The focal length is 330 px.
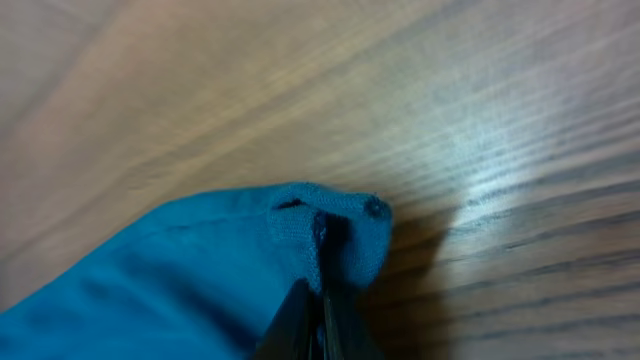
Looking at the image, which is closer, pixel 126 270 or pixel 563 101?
pixel 563 101

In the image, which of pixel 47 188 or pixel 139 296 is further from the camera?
pixel 47 188

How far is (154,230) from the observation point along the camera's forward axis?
211 mm

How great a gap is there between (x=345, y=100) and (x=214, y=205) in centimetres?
9.5

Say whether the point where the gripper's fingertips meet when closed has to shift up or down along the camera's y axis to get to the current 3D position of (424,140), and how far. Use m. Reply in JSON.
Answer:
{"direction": "up", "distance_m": 0.051}

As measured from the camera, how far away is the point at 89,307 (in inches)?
9.34

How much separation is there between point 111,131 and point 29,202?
188 mm

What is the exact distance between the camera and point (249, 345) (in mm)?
172

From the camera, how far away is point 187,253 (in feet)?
0.644

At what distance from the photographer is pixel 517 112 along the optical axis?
12.2 cm

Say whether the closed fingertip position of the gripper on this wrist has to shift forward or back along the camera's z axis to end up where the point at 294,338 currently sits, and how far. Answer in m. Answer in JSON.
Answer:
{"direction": "back", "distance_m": 0.035}

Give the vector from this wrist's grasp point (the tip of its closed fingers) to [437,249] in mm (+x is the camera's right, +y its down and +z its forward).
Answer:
(50, -5, 40)

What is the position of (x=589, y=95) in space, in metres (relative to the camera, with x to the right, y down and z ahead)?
(0.094, -0.029, 0.111)

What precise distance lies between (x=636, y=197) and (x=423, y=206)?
2.66 inches

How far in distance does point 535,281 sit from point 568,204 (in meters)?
0.030

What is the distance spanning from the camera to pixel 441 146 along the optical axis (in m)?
0.136

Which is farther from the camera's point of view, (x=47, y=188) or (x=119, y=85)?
(x=47, y=188)

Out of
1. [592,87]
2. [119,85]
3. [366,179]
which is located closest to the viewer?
[592,87]

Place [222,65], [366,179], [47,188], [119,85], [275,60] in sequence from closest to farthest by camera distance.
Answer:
1. [366,179]
2. [275,60]
3. [222,65]
4. [119,85]
5. [47,188]

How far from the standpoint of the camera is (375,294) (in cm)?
14.8

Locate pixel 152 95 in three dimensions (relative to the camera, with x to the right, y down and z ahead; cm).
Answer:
(-12.7, -6.4, 24.8)

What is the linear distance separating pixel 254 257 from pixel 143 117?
0.525 ft

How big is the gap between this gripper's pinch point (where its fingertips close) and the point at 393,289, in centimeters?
6.2

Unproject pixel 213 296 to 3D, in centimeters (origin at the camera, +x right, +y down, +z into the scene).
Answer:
(-6.0, 6.8, 18.8)

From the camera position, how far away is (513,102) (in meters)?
0.123

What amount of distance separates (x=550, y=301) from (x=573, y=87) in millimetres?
76

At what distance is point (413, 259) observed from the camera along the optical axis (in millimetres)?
140
